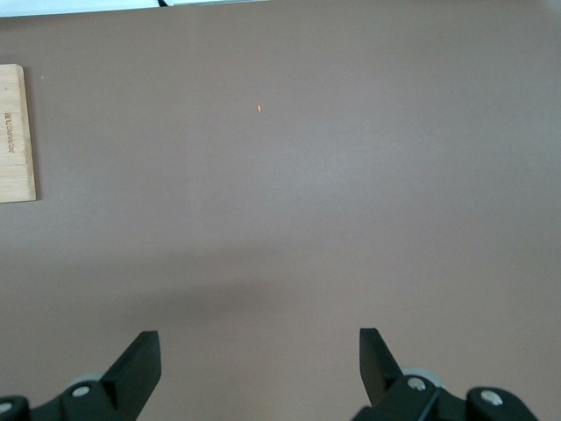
**Question:** Tell me how far into the scene the point at (317, 147) sits, measured from the camera.
A: 1.053m B: 0.614m
**Answer:** B: 0.614m

**Question:** If I'm looking through this camera, how far away is the point at (77, 333)?
A: 0.615m B: 0.890m
**Answer:** A: 0.615m

**Question:** From the camera, how far is the point at (216, 32)?
A: 0.605m B: 0.297m
**Answer:** A: 0.605m

**Question:** Is the camera more than 0.4m away from the point at (238, 374)?
A: Yes B: No
**Answer:** A: Yes

**Question:** What distance separates the point at (46, 378) from the camera?
A: 0.335m B: 1.133m C: 0.182m D: 0.616m
**Answer:** D: 0.616m

